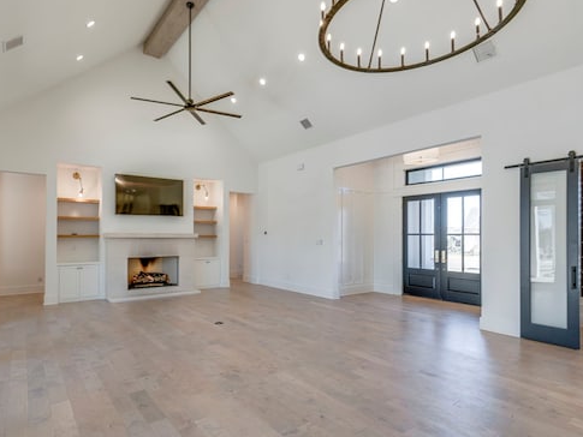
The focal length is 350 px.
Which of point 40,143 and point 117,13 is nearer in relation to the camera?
point 117,13

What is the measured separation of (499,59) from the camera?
15.6 ft

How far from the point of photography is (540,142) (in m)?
4.86

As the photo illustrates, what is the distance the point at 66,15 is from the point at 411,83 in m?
4.78

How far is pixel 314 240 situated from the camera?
794 centimetres

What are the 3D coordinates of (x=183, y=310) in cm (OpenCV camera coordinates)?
(-193, 164, 603)

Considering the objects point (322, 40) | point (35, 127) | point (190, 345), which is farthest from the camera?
point (35, 127)

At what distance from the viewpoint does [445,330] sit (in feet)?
16.9

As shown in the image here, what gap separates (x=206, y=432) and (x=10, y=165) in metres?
6.31

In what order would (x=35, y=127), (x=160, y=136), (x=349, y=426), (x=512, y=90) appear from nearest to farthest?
(x=349, y=426) < (x=512, y=90) < (x=35, y=127) < (x=160, y=136)

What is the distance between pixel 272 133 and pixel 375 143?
8.46 feet

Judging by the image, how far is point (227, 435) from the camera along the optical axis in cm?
227

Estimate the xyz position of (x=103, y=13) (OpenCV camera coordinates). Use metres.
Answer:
(-2.71, -2.94, 4.95)

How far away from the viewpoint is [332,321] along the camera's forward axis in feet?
18.1

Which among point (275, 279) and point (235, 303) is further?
point (275, 279)

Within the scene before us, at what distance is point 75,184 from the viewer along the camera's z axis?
23.3 feet

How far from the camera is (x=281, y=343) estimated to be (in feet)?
14.1

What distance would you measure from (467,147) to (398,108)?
1936mm

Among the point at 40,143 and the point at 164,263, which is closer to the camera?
the point at 40,143

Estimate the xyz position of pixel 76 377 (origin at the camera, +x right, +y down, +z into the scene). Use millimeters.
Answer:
(-2011, 1488, 3054)

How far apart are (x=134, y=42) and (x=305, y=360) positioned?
6.93 meters

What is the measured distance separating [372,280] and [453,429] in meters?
6.20

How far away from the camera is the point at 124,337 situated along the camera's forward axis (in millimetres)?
4316
